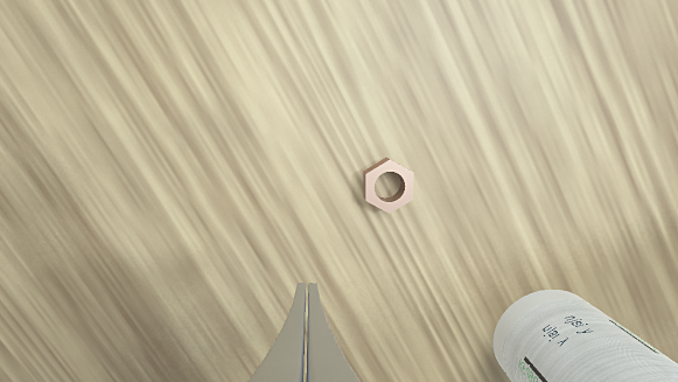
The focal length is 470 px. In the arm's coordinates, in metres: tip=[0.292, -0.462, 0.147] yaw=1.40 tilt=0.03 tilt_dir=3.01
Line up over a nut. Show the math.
Nut: at (398, 196)
Where the gripper would land: (309, 223)
Offset right in the picture ≈ 0.050 m
Offset up in the picture ≈ 0.019 m
Picture right, in the arm's axes = (cos(yaw), sin(yaw)) = (cos(1.40), sin(1.40)) = (0.170, 0.985)
Picture up, in the arm's axes = (-sin(yaw), cos(yaw)) = (-0.985, 0.170)
Move = offset right × picture right + offset up × picture up = 0.050 × (0.170, 0.985) + 0.019 × (-0.985, 0.170) = (-0.010, 0.052) m
Goal = tip + move = (0.292, -0.462) + (-0.010, 0.052) = (0.282, -0.410) m
Length of the move = √((-0.010)² + 0.052²) = 0.053 m
Already lined up (within 0.02 m)? 0.053 ≥ 0.02, so no
